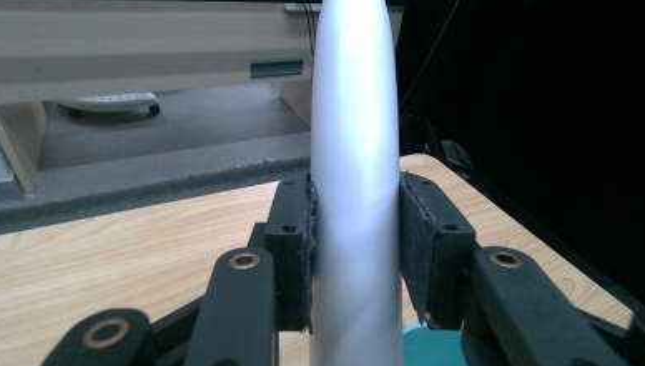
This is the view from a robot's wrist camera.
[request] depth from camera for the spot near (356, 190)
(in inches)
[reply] 3.6 in
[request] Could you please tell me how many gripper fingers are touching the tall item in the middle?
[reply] Two fingers
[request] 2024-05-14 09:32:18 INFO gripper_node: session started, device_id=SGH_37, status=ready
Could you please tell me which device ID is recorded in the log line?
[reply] The device ID recorded in the log line is SGH_37.
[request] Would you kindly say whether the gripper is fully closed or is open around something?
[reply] The gripper is partly open, with its jaws closed around a smooth white object.
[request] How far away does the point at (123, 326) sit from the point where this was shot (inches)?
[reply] 2.2 in
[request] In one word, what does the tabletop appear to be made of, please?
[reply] Wood
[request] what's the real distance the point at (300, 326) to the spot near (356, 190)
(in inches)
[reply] 1.4 in
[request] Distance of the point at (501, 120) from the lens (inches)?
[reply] 48.1 in
